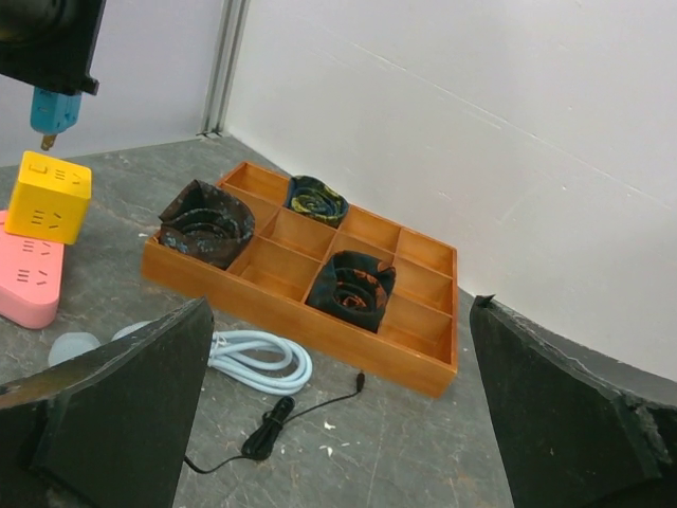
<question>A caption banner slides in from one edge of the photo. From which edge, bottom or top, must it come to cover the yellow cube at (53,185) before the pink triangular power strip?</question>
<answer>top</answer>
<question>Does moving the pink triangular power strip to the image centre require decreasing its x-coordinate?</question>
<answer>no</answer>
